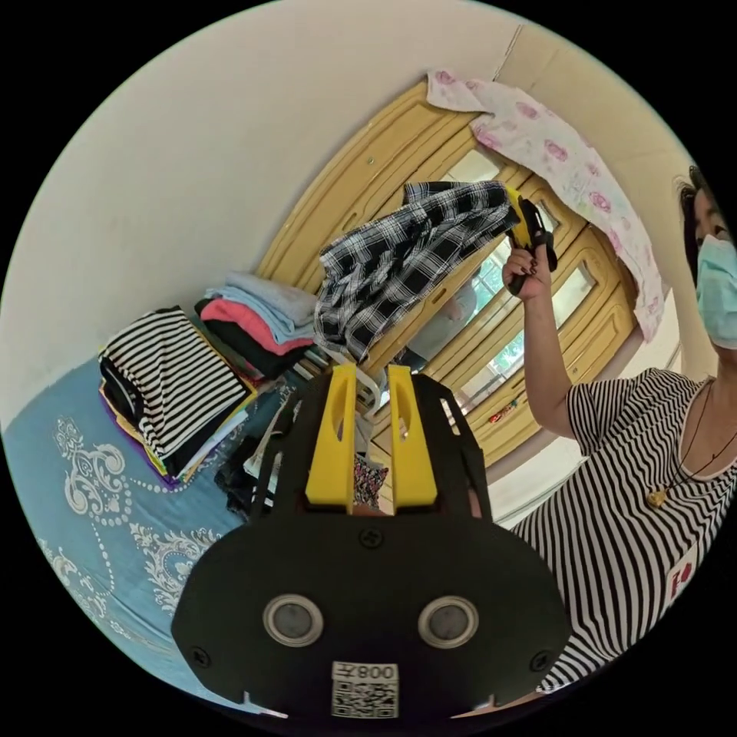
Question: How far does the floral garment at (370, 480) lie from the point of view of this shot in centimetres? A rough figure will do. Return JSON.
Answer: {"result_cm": 77}

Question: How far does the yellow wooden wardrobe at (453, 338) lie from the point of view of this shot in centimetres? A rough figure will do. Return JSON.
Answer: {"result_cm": 128}

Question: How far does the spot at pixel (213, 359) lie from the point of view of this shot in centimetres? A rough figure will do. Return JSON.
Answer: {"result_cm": 62}

